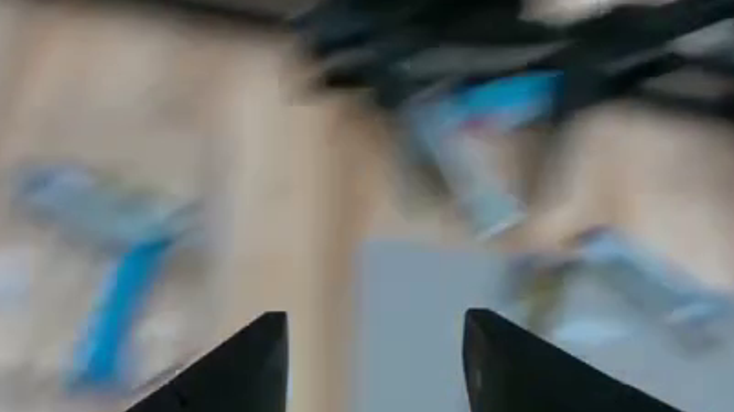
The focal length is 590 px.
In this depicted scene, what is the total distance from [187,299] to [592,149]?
358 mm

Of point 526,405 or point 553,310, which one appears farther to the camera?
point 553,310

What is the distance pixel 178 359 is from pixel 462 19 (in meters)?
0.252

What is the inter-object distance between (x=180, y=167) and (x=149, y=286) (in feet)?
0.339

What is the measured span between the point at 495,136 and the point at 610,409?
1.464 ft

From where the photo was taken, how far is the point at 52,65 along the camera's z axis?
42.4 cm

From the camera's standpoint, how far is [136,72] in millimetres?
439

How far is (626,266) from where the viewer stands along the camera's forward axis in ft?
1.499

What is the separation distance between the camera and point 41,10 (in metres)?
0.443

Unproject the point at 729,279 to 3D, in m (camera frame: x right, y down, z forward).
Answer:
(0.293, 0.060, 0.496)

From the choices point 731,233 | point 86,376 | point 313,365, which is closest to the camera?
point 86,376

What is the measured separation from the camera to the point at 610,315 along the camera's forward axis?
0.448 meters

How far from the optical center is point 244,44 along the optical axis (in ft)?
1.567

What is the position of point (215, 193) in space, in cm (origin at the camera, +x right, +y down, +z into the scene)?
(-10.7, -0.9, 41.1)

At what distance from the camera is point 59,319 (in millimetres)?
345

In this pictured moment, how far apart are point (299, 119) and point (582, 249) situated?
24.2 centimetres

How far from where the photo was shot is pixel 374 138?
1.536 ft

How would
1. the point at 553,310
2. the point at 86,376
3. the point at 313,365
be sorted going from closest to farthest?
the point at 86,376
the point at 313,365
the point at 553,310

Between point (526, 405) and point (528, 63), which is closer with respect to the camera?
point (526, 405)

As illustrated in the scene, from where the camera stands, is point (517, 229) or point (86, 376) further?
point (517, 229)

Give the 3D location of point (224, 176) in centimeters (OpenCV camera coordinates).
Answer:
(-10.2, -2.1, 41.9)

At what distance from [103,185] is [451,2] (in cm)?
25.3

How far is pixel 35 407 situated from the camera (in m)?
0.320
